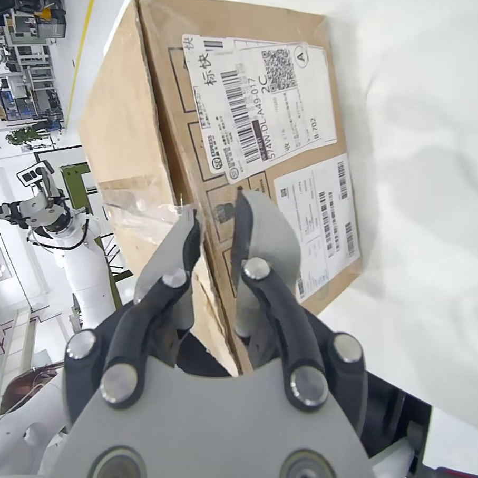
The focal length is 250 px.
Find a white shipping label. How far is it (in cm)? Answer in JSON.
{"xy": [315, 200], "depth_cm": 20.1}
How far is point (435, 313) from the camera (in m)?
0.204
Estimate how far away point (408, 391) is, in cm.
24.7
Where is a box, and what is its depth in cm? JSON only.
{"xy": [154, 152], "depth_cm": 15.2}
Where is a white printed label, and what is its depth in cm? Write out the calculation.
Location: (264, 105)
Endpoints: (251, 40), (278, 162)
Apparent size = √((278 - 251)² + (162 - 40)²) = 125 px
Real size ≈ 8.1 cm
Distance from the camera = focal length × real size / apparent size = 250 × 8.1 / 125 = 16.2 cm
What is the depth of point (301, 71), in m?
0.185
